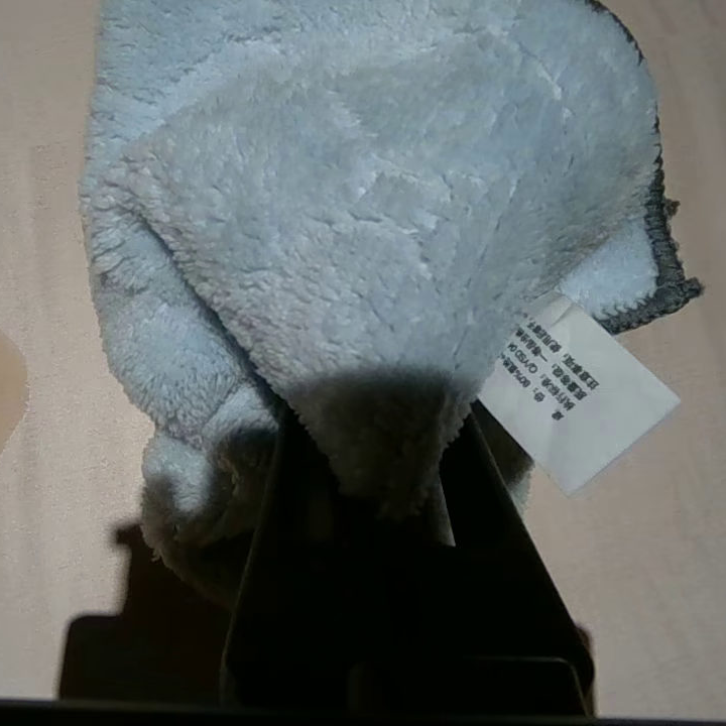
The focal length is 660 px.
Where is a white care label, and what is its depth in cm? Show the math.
Location: (576, 399)
Edges: (517, 442), (617, 343)
Span in the image = √((617 - 517)² + (442 - 343)²) = 141 px
Actual span ≈ 2.2 cm
Depth = focal length · actual span / span in the image = 660 · 2.2 / 141 = 10.3 cm
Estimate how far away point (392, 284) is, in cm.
8.9
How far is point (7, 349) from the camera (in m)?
0.146
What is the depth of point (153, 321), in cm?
10.7
